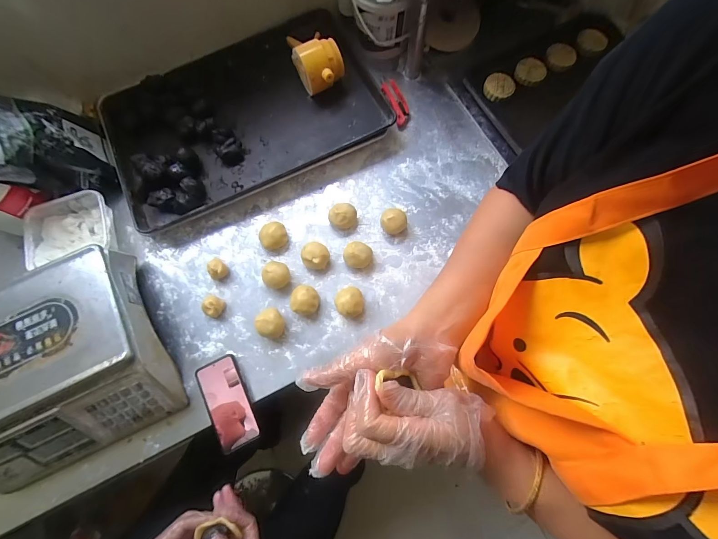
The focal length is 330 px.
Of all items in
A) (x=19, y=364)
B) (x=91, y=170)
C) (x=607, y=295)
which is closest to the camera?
(x=607, y=295)

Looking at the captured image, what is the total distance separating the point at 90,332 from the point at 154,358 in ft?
0.345

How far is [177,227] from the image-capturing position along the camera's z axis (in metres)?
0.720

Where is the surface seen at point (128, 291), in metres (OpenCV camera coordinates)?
(-0.430, 0.042, 0.616)

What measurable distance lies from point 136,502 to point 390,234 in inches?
53.19

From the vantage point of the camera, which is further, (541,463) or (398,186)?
(398,186)

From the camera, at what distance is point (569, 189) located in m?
0.253

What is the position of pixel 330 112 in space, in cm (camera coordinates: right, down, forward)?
(-6.8, -37.3, 77.9)

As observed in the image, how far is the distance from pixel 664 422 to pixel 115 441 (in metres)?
0.771

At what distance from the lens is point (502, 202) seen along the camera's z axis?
385 millimetres

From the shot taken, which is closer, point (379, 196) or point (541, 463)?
point (541, 463)

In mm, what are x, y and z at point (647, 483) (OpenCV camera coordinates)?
(168, 125, 190)

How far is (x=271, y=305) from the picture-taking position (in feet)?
2.217

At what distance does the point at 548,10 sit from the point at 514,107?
294 mm

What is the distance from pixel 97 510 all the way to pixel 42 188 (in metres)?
1.106

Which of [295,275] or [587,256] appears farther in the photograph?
[295,275]

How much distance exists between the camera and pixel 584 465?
0.228 m

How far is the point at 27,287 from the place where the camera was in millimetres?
563

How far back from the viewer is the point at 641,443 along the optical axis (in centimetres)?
20.1

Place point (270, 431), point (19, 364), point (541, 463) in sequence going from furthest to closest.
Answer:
point (270, 431) → point (19, 364) → point (541, 463)

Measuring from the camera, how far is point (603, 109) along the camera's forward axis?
232mm

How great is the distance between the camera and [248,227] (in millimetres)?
721

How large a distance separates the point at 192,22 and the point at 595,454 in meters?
1.415
